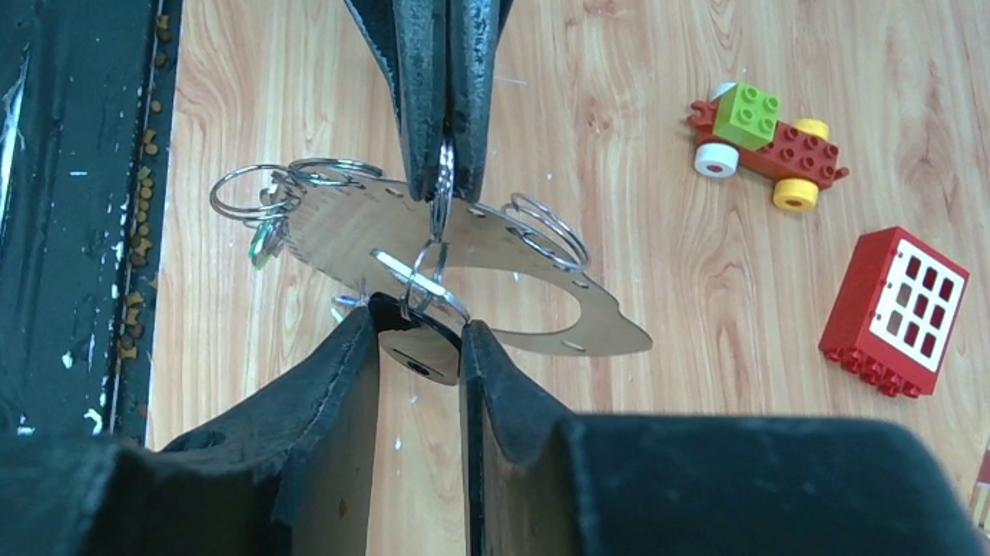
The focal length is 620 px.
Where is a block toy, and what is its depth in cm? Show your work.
Pixel: (891, 318)
Edges: (870, 384), (922, 244)
Size in the image = √((922 − 870)² + (384 − 244)²) = 149 px
Physical size ≈ 10.3 cm
Depth = focal length × physical size ÷ size in the image = 620 × 10.3 ÷ 149 = 42.9 cm
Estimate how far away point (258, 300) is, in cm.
35.5
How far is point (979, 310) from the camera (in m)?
0.459
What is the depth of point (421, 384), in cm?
36.4
